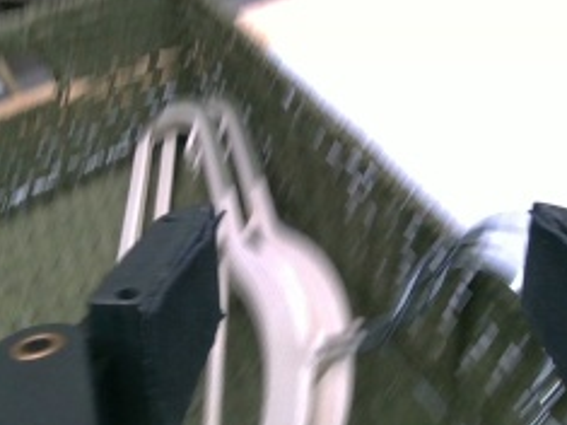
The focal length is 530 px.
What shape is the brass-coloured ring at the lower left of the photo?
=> round
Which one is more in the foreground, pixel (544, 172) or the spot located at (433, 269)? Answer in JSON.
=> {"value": "spot located at (433, 269)"}
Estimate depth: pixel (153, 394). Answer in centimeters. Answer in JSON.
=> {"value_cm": 7.1}
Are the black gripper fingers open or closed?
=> open, spread apart
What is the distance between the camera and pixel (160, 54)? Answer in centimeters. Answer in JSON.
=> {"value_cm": 33.7}
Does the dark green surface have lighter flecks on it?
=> Yes, the dark green surface has lighter flecks on it.
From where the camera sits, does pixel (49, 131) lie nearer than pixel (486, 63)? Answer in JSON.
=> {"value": true}
